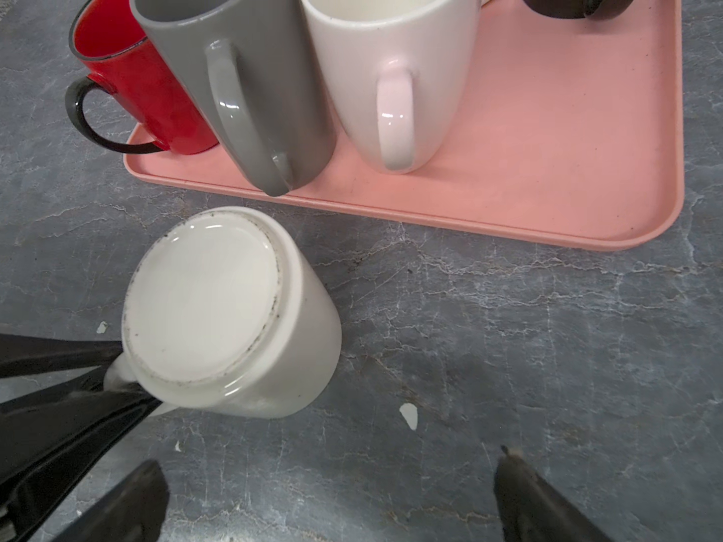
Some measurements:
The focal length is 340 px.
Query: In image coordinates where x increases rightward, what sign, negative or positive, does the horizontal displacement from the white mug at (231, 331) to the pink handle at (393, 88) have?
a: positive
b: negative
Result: a
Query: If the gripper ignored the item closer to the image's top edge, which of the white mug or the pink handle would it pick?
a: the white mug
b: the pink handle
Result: a
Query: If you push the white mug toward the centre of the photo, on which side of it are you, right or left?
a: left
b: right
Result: a
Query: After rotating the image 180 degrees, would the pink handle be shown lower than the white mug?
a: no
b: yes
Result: b
